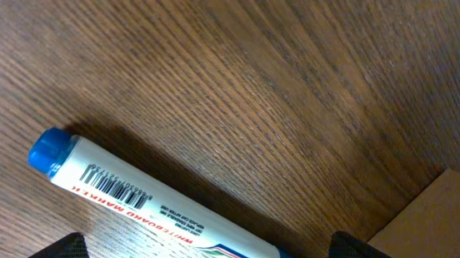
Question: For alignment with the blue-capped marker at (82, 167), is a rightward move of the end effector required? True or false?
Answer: false

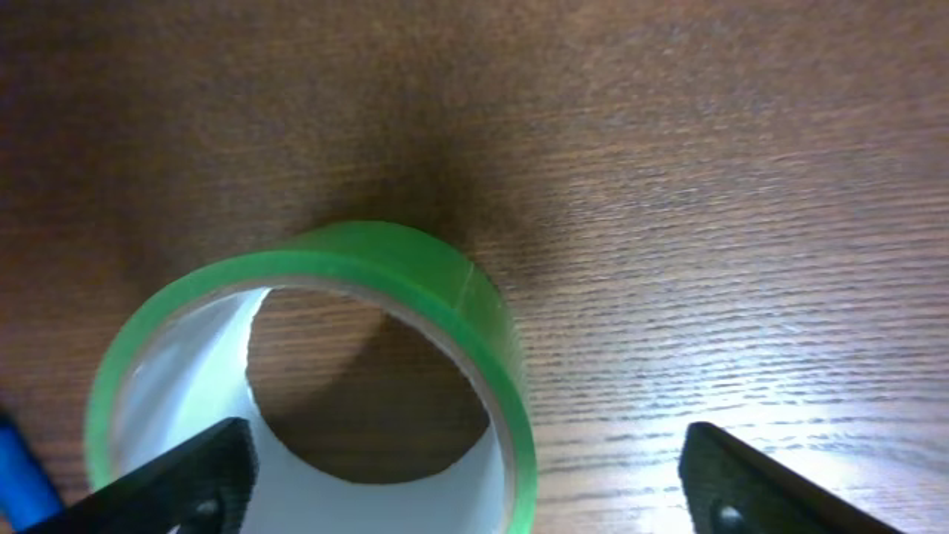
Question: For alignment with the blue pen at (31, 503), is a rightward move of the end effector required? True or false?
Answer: false

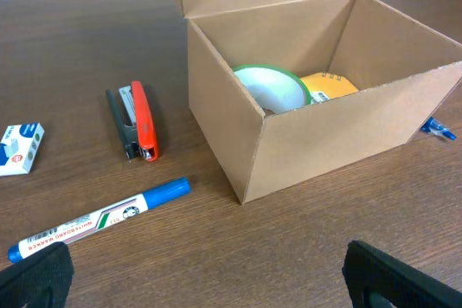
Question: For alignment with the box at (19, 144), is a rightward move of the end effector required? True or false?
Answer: false

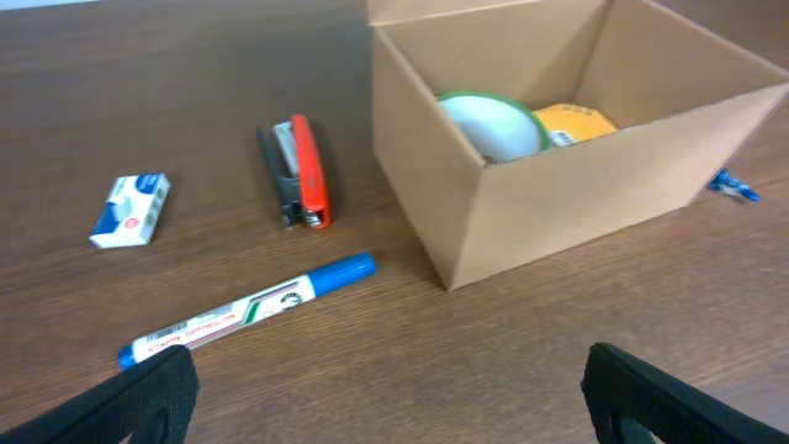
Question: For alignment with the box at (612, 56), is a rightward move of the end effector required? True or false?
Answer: true

